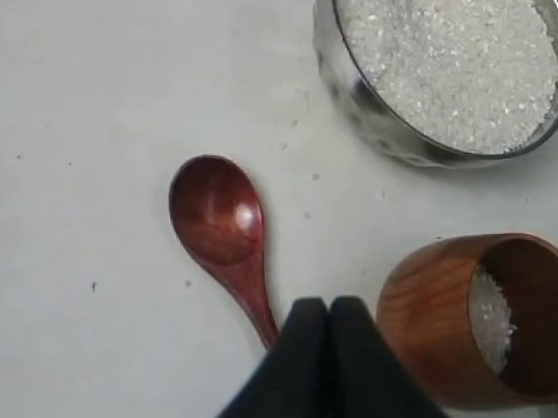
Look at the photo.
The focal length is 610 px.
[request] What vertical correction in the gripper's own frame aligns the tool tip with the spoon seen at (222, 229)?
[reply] Down 1.8 inches.
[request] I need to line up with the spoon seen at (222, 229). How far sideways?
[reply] Left 1.8 inches.
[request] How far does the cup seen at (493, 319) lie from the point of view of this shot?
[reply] Approximately 11.7 inches.
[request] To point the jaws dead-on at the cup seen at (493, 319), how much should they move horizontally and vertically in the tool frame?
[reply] Right 3.2 inches, down 3.7 inches.
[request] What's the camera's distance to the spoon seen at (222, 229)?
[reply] Approximately 10.9 inches.
